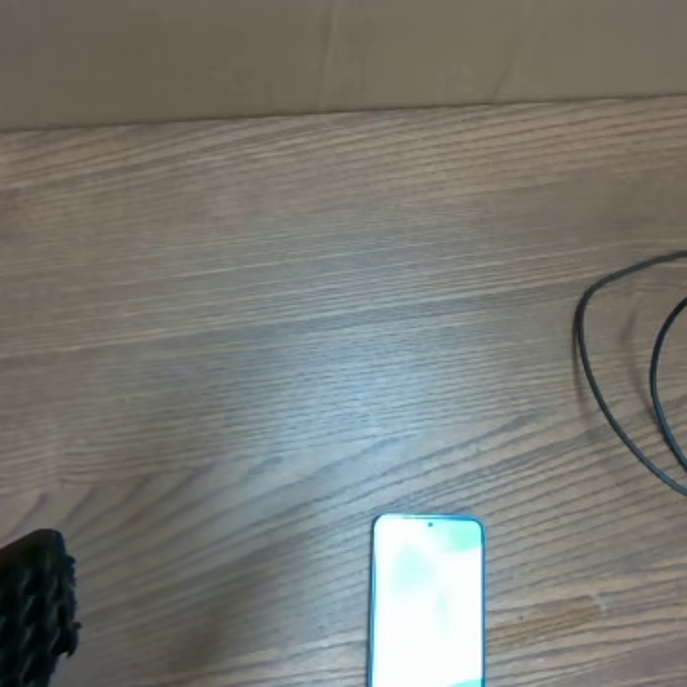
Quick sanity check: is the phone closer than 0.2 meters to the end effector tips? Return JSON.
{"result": false}
